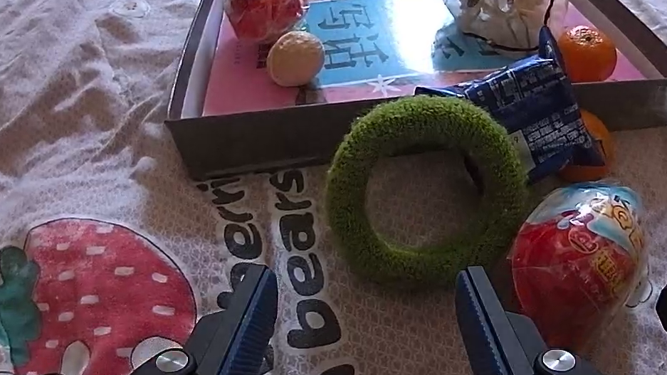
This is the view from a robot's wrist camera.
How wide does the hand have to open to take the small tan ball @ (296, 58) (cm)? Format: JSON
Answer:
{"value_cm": 3.2}
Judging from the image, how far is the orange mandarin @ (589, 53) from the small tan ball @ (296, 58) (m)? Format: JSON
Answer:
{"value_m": 0.171}
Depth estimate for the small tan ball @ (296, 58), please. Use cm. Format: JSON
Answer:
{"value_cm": 23.5}
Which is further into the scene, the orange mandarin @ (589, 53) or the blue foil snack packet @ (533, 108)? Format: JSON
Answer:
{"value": "orange mandarin"}
